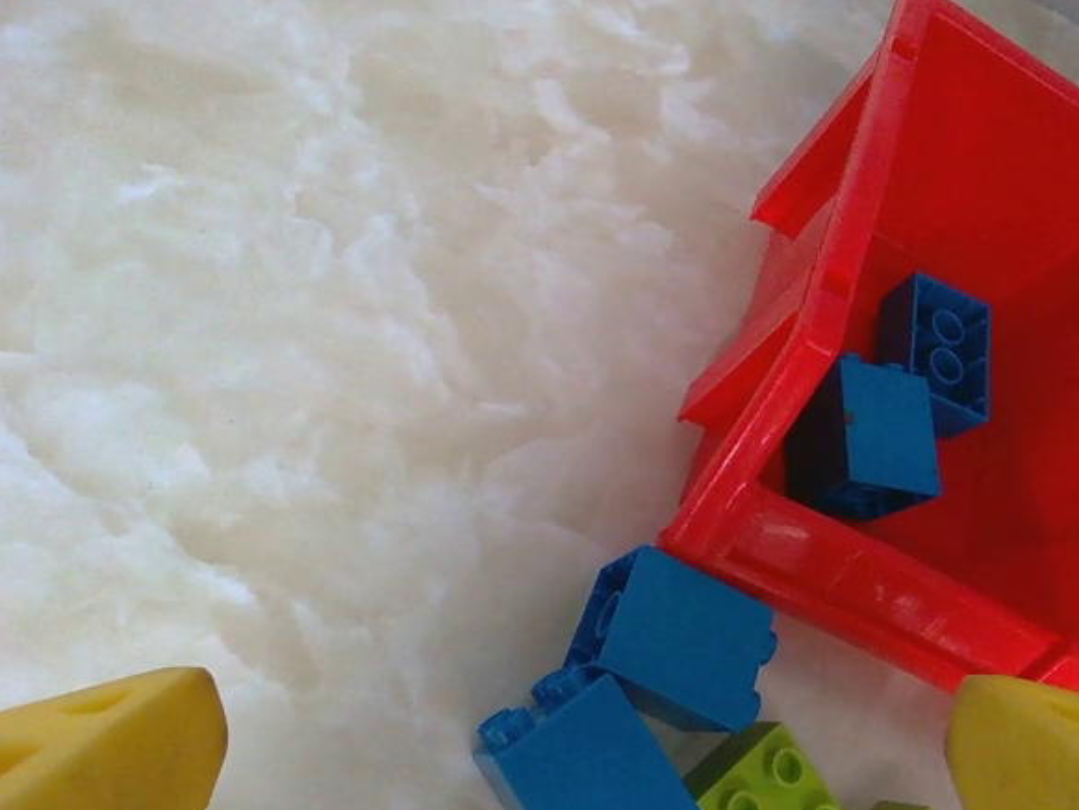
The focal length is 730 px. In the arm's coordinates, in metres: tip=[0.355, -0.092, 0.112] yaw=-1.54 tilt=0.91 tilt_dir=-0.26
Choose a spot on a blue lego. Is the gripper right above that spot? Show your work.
Blue lego: pixel (685, 640)
Spot straight below the gripper: (446, 728)
Offset right in the picture ≈ 0.050 m
Offset up in the picture ≈ 0.019 m
Picture right, in the arm's axes = (cos(yaw), sin(yaw)) = (cos(-1.54), sin(-1.54)) = (0.031, -1.000)
Picture up, in the arm's axes = (-sin(yaw), cos(yaw)) = (1.000, 0.031)
Move = offset right × picture right + offset up × picture up = 0.050 × (0.031, -1.000) + 0.019 × (1.000, 0.031) = (0.021, -0.049) m
Target = tip + move = (0.355, -0.092) + (0.021, -0.049) = (0.376, -0.141) m
Length of the move = √(0.021² + (-0.049)²) = 0.053 m
Lined up (within 0.02 m)? 0.053 ≥ 0.02, so no
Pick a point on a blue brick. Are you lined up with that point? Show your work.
Blue brick: pixel (931, 330)
Spot straight below the gripper: (446, 728)
Offset right in the picture ≈ 0.148 m
Offset up in the picture ≈ 0.125 m
Picture right, in the arm's axes = (cos(yaw), sin(yaw)) = (cos(-1.54), sin(-1.54)) = (0.031, -1.000)
Picture up, in the arm's axes = (-sin(yaw), cos(yaw)) = (1.000, 0.031)
Move = offset right × picture right + offset up × picture up = 0.148 × (0.031, -1.000) + 0.125 × (1.000, 0.031) = (0.130, -0.144) m
Target = tip + move = (0.355, -0.092) + (0.130, -0.144) = (0.485, -0.236) m
Length of the move = √(0.130² + (-0.144)²) = 0.194 m
Lined up (within 0.02 m)? 0.194 ≥ 0.02, so no
